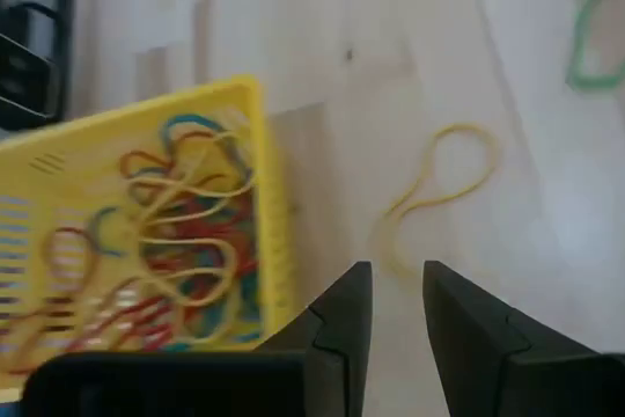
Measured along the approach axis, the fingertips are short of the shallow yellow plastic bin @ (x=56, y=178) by 9.5cm.
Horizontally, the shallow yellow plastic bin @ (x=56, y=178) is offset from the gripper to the left.
